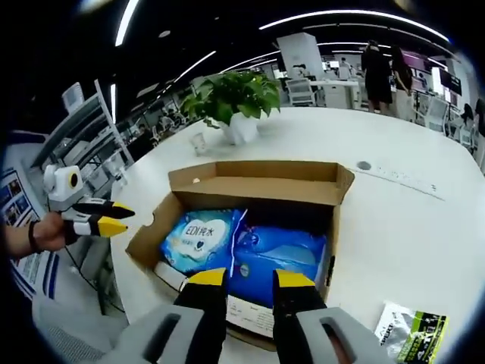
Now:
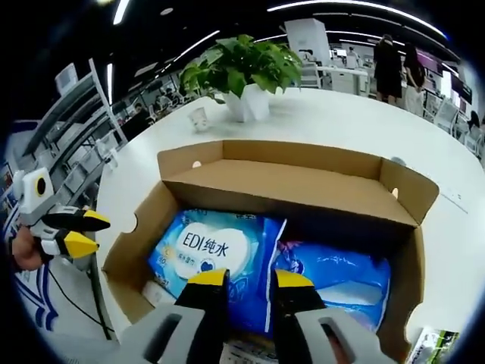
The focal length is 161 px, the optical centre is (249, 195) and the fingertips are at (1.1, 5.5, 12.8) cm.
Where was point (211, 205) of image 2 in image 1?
[206, 206]
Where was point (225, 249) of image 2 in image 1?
[212, 231]
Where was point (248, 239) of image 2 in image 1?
[226, 224]
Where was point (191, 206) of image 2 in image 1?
[192, 209]
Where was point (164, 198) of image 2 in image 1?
[173, 203]
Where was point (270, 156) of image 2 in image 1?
[252, 172]
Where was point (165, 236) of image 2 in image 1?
[173, 230]
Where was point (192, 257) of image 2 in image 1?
[191, 240]
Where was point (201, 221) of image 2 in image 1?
[199, 217]
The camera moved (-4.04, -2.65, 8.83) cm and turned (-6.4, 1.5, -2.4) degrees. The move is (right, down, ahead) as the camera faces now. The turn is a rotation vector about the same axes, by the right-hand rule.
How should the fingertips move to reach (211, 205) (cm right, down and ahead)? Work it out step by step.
Match in image 1: (206, 206)
Lens distortion: small
With the camera's turn undone = (206, 206) rotated by (6.4, -1.5, 2.4) degrees = (201, 186)
Parallax in y = 186 - 205 = -19 px
Pixels from centre = 186 - 195 = -9 px
Depth = (focal length * move down - pixels from centre * move ahead) / parallax = (161 * (-2.65) - (-9) * 8.83) / (-19) = (-426.65 - (-79.47)) / (-19) = -347.18 / (-19) = 18.3 cm
Right of the camera ≈ -4.5 cm
Down from the camera ≈ 1.3 cm
From the fingertips = (right, down, depth) - fingertips = (-4.5, 1.3, 18.3) - (1.1, 5.5, 12.8) = (-5.6, -4.2, 5.5) cm
If I closed now, would that point be between the fingertips? no
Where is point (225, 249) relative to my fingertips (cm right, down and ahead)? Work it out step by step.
Match in image 1: (212, 231)
Lens distortion: small
With the camera's turn undone = (212, 231) rotated by (6.4, -1.5, 2.4) degrees = (207, 211)
Parallax in y = 211 - 249 = -38 px
Pixels from centre = 211 - 195 = 16 px
Depth = (focal length * move down - pixels from centre * move ahead) / parallax = (161 * (-2.65) - 16 * 8.83) / (-38) = (-426.65 - 141.28) / (-38) = -567.93 / (-38) = 14.9 cm
Right of the camera ≈ -2.4 cm
Down from the camera ≈ 5.3 cm
From the fingertips = (right, down, depth) - fingertips = (-2.4, 5.3, 14.9) - (1.1, 5.5, 12.8) = (-3.5, -0.2, 2.1) cm
If I closed now, would that point be between the fingertips? no
